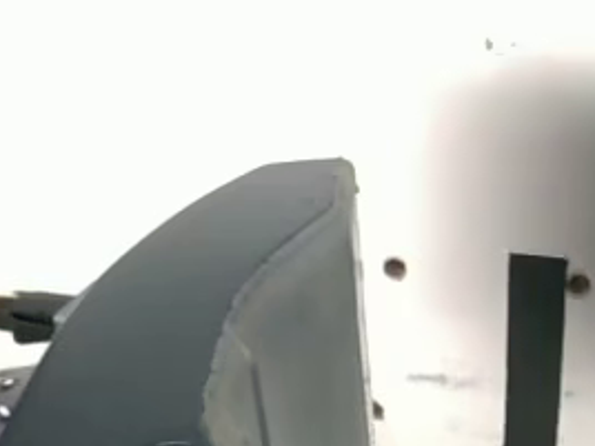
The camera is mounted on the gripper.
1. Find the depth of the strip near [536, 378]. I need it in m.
Close to 0.311 metres.
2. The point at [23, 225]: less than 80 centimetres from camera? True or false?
true
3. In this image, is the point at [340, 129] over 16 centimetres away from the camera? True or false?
true
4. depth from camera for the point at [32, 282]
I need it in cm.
The depth is 37.8 centimetres.
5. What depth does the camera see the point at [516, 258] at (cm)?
29.4 centimetres, roughly.
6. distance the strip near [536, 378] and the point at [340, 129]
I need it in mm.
Somewhere around 115 millimetres.
